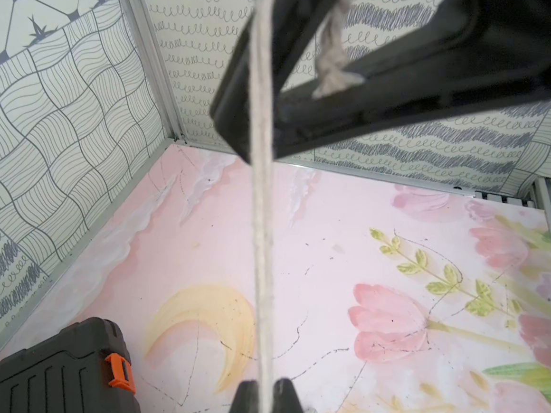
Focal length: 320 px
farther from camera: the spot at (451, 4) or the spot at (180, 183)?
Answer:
The spot at (180, 183) is deeper.
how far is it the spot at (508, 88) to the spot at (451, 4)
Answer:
I get 2.8 cm.
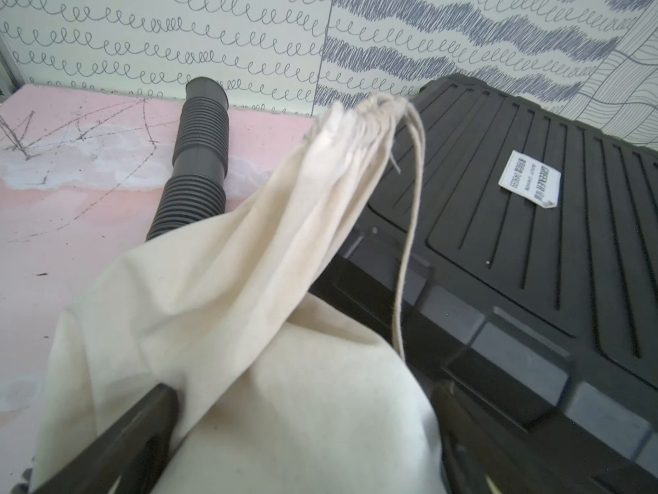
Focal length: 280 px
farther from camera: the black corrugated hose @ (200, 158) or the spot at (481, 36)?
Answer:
The spot at (481, 36) is deeper.
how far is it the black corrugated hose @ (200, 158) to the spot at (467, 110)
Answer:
I get 26.9 cm.
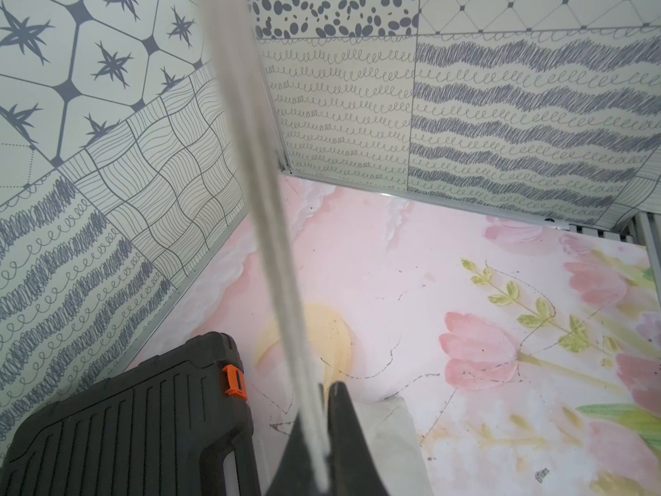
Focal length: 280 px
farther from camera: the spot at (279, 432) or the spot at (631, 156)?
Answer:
The spot at (631, 156) is deeper.
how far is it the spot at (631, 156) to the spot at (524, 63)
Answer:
I get 22.1 cm.
